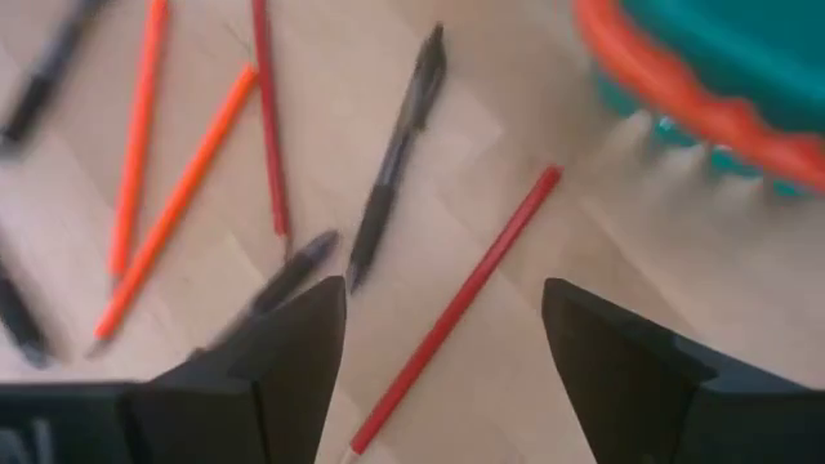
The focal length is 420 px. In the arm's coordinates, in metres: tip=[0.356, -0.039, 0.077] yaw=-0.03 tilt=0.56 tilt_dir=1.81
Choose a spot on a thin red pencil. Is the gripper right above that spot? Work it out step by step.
Thin red pencil: pixel (551, 175)
Where the gripper would land: (465, 304)
Gap right in the picture ~ 0.040 m
Gap up in the picture ~ 0.058 m
Picture right, in the arm's axes = (cos(yaw), sin(yaw)) = (cos(-0.03), sin(-0.03)) = (1.000, -0.030)
Picture up, in the arm's axes = (-sin(yaw), cos(yaw)) = (0.030, 1.000)
Move = gap right * picture right + gap up * picture up = 0.040 * (1.000, -0.030) + 0.058 * (0.030, 1.000) = (0.042, 0.057) m
Goal = tip + move = (0.356, -0.039) + (0.042, 0.057) = (0.398, 0.018) m
Distance to move = sqrt(0.042**2 + 0.057**2) = 0.071 m
Lined up (within 0.02 m)? 0.071 >= 0.02, so no
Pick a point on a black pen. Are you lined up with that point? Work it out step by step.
Black pen: pixel (431, 63)
Where the gripper would land: (465, 304)
Gap right in the picture ~ -0.016 m
Gap up in the picture ~ 0.118 m
Picture right, in the arm's axes = (cos(yaw), sin(yaw)) = (cos(-0.03), sin(-0.03)) = (1.000, -0.030)
Picture up, in the arm's axes = (-sin(yaw), cos(yaw)) = (0.030, 1.000)
Move = gap right * picture right + gap up * picture up = -0.016 * (1.000, -0.030) + 0.118 * (0.030, 1.000) = (-0.012, 0.118) m
Goal = tip + move = (0.356, -0.039) + (-0.012, 0.118) = (0.344, 0.079) m
Distance to move = sqrt((-0.012)**2 + 0.118**2) = 0.119 m
Lined up (within 0.02 m)? 0.119 >= 0.02, so no
